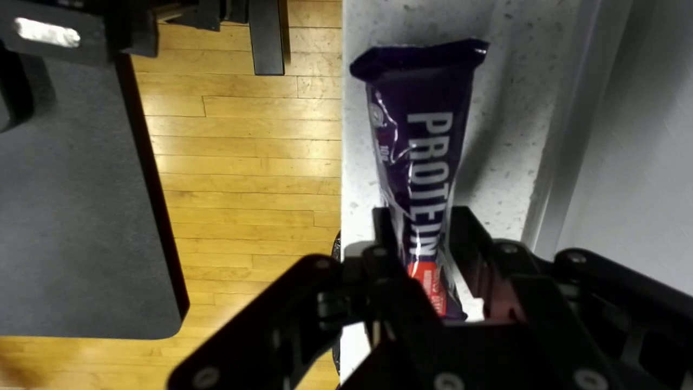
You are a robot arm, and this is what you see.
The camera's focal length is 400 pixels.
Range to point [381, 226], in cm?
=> 14.9 cm.
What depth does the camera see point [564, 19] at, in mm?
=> 147 mm.
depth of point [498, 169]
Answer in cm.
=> 17.7 cm.
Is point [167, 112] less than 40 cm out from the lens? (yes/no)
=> No.
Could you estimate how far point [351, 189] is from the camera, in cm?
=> 18.4 cm.
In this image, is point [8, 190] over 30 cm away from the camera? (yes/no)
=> No.
